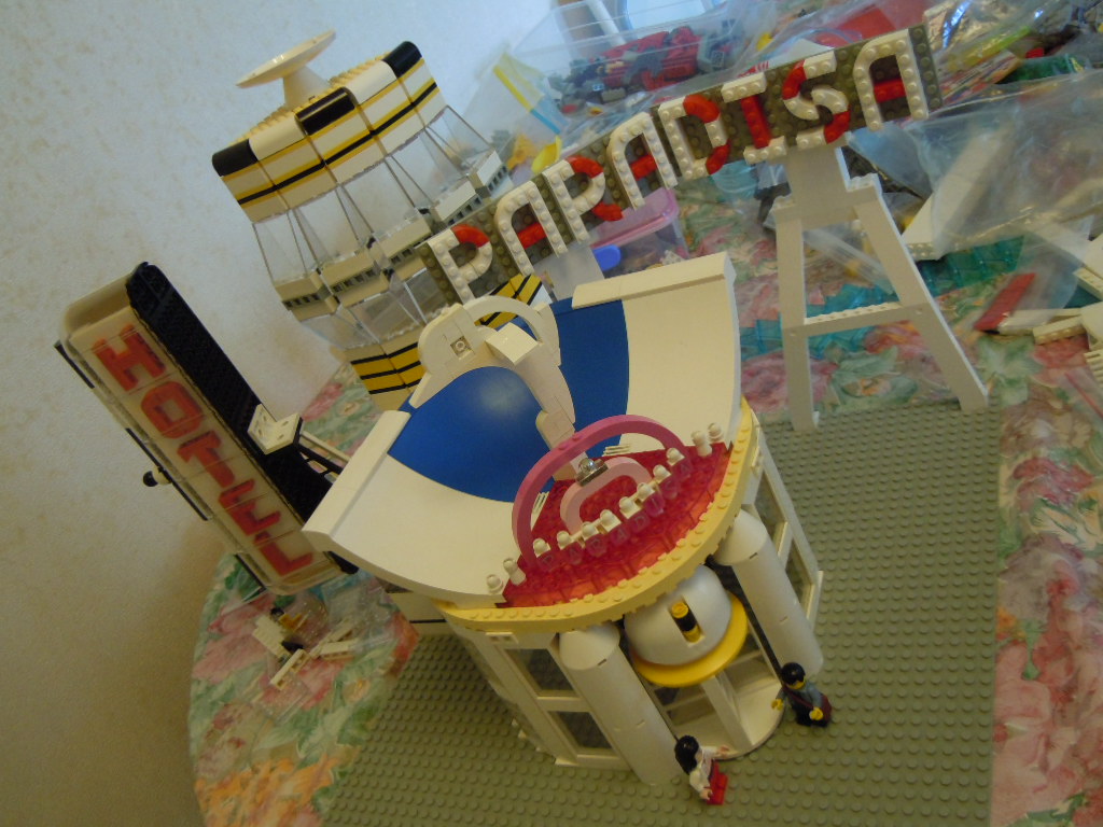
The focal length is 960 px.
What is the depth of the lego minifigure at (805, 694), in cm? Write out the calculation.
Endpoints: (780, 667), (828, 725)
Actual span ~ 3.8 cm
Apparent span = sqrt((828 - 780)**2 + (725 - 667)**2) = 75 px
Distance = focal length * actual span / apparent span = 960 * 3.8 / 75 = 48.6 cm
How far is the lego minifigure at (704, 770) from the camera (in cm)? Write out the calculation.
Endpoints: (679, 737), (721, 804)
Actual span ~ 4.0 cm
Apparent span = sqrt((721 - 679)**2 + (804 - 737)**2) = 79 px
Distance = focal length * actual span / apparent span = 960 * 4.0 / 79 = 48.6 cm
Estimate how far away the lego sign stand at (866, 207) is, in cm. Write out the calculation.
Endpoints: (816, 146), (816, 427)
Actual span ~ 17.7 cm
Apparent span = 427 - 146 = 281 px
Distance = focal length * actual span / apparent span = 960 * 17.7 / 281 = 60.5 cm
